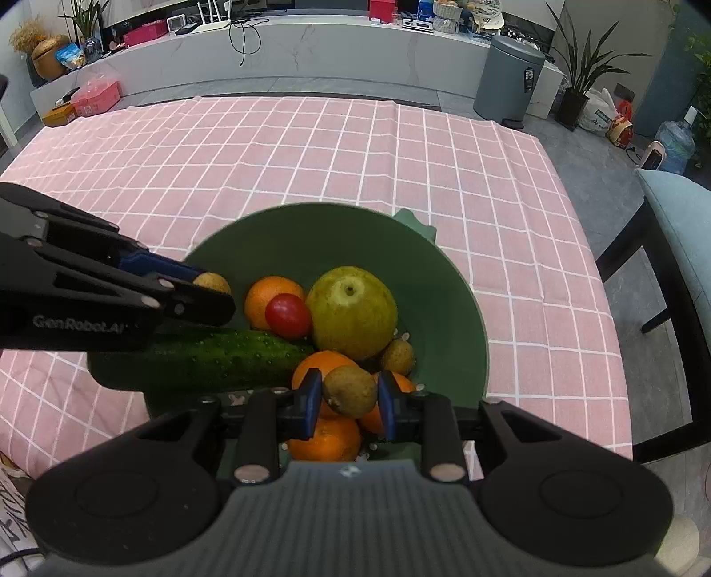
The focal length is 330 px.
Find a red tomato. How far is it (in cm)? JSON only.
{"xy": [288, 315], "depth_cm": 18.1}
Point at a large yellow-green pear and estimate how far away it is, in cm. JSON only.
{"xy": [351, 311], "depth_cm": 17.4}
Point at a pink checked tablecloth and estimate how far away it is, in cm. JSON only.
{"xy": [311, 151], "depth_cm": 34.4}
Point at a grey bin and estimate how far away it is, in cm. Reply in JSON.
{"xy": [507, 84], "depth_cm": 107.1}
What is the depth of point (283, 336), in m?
0.184
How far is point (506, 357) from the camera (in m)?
0.226
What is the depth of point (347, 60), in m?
1.289
